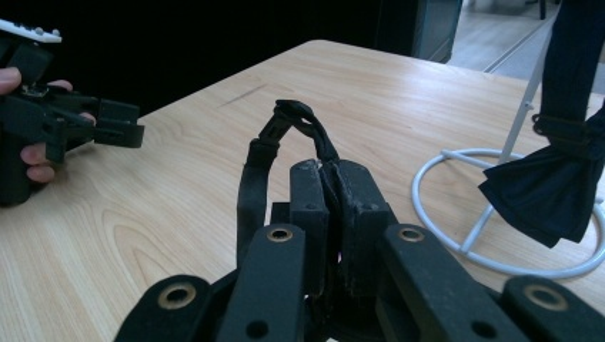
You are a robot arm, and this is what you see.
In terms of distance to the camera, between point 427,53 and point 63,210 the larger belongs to point 427,53.
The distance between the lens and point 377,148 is 31.7 cm.
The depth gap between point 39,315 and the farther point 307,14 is 112.3 cm.
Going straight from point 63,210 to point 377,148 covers 31.2 cm.
